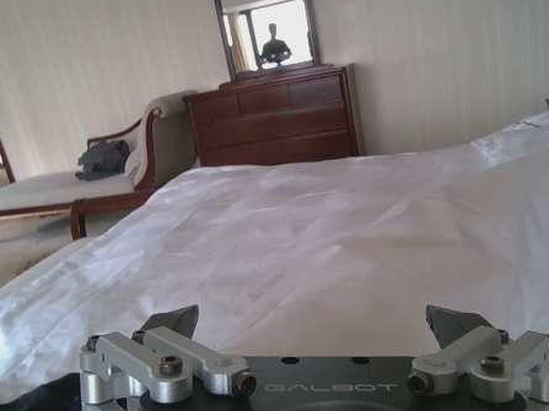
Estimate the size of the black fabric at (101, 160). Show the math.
Actual size ≈ 36.4 cm
Opposite edges: (79, 162), (125, 158)
Apparent size = √((125 − 79)² + (162 − 158)²) = 46 px
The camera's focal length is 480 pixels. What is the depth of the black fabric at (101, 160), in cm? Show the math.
Depth = focal length × actual size / apparent size = 480 × 36.4 / 46 = 379.8 cm
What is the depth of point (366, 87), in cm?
356.5
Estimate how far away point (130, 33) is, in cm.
380.8
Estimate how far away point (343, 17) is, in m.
3.441
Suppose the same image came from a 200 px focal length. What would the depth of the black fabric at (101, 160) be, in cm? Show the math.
Depth = focal length × actual size / apparent size = 200 × 36.4 / 46 = 158.3 cm
